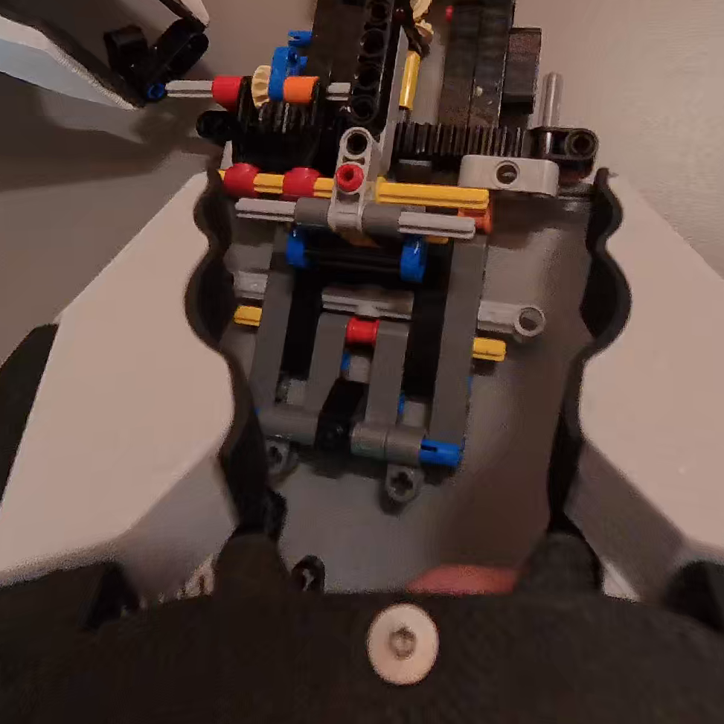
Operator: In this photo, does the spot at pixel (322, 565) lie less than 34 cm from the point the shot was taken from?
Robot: yep
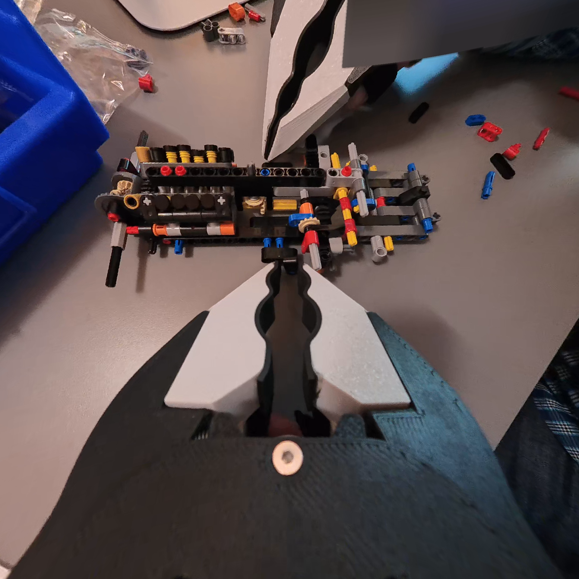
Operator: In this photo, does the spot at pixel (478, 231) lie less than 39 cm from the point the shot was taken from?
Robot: yep
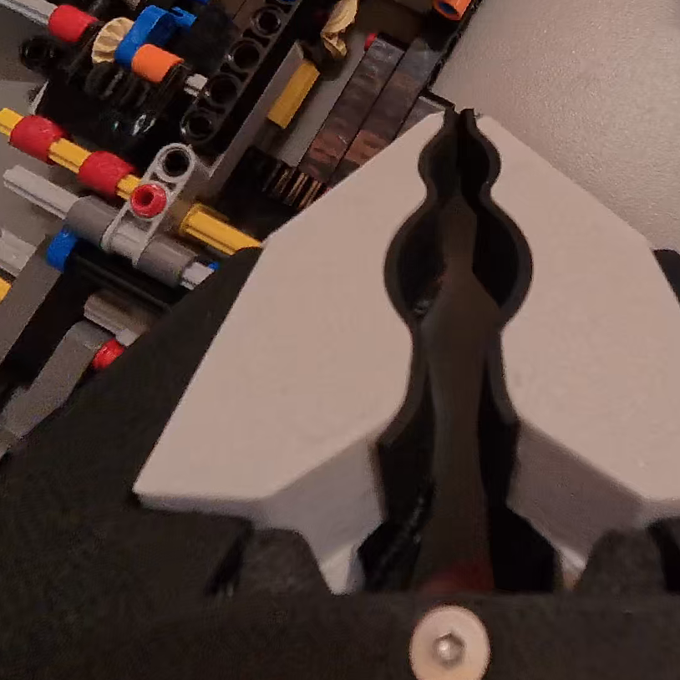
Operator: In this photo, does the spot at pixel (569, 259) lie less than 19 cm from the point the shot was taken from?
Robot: yep
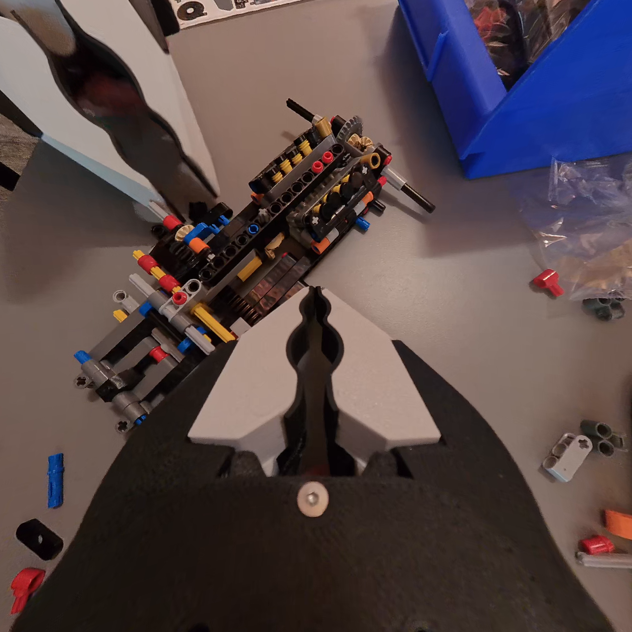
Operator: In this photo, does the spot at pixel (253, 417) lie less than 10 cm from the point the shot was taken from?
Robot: yep
